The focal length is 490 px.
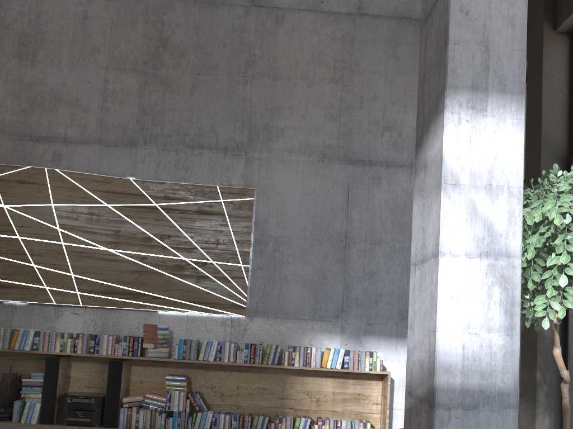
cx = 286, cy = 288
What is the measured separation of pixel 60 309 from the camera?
5.64 m

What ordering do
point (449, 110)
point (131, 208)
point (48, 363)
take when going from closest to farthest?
point (449, 110), point (48, 363), point (131, 208)

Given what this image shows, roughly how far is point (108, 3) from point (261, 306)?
13.5 feet

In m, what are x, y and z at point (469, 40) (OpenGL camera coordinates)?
(0.92, 1.25, -2.47)

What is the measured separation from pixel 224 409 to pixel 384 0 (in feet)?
16.8

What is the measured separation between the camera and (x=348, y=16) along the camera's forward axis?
19.9 feet

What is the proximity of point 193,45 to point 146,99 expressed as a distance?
88 centimetres

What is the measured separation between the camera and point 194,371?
562 cm

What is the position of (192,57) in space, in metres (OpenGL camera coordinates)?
(-1.14, 2.80, -5.93)

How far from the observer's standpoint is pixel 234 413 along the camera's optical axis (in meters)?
5.45

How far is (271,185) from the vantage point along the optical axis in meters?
5.85

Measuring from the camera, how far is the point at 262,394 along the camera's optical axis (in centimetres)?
563

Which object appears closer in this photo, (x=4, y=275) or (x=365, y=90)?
(x=4, y=275)

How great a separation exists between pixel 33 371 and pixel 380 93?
5238 mm

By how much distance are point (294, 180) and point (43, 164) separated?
117 inches

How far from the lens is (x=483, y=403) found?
2.32m

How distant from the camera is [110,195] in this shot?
5651 mm

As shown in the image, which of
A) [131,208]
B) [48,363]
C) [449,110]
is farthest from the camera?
[131,208]

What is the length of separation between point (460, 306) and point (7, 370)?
5.18 metres

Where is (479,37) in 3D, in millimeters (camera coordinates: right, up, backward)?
(971, 1268, -2472)

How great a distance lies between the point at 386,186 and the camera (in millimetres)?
5894

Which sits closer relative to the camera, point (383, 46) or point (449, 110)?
point (449, 110)
